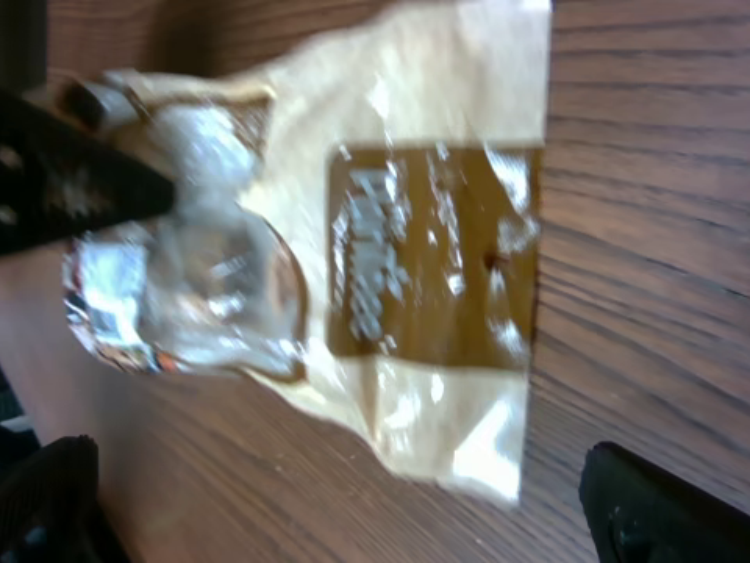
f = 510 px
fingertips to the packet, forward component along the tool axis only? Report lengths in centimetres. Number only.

10.8

